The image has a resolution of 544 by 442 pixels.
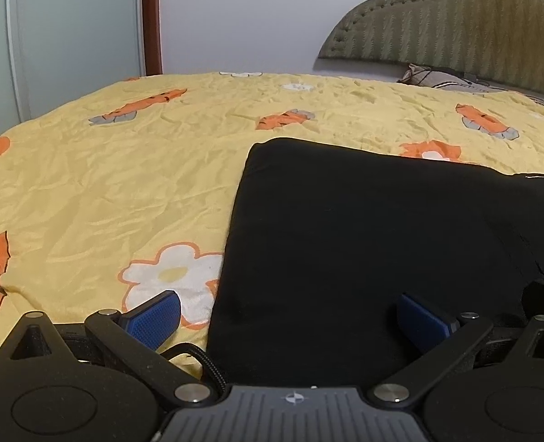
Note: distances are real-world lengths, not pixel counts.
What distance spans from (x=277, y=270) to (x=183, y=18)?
1462mm

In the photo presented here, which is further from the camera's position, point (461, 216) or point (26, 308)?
point (461, 216)

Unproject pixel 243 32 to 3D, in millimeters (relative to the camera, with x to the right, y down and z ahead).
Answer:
(-131, -783, 1269)

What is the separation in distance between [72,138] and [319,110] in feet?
1.116

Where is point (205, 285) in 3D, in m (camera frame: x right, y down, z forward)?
(-0.035, 0.034, 0.175)

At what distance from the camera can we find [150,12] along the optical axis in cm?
119.2

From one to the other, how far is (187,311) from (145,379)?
3.82 inches

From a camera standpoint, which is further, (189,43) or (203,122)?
(189,43)

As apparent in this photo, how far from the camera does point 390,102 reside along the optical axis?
0.525 meters

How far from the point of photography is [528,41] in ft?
3.368

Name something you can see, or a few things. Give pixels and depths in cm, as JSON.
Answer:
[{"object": "yellow bed cover", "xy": [84, 192], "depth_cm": 26.5}, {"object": "black pants", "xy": [389, 237], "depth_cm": 17.9}, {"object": "pillow", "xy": [439, 78], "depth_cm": 101.8}, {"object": "padded headboard", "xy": [502, 19], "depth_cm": 100.8}]

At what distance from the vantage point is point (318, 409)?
56 mm

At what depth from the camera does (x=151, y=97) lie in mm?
549

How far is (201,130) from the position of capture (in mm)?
390

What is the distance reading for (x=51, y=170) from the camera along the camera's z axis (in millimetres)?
301

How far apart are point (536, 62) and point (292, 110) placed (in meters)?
1.424

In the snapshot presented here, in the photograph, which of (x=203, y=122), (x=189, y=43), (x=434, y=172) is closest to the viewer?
(x=434, y=172)

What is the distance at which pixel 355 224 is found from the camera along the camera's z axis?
190 millimetres
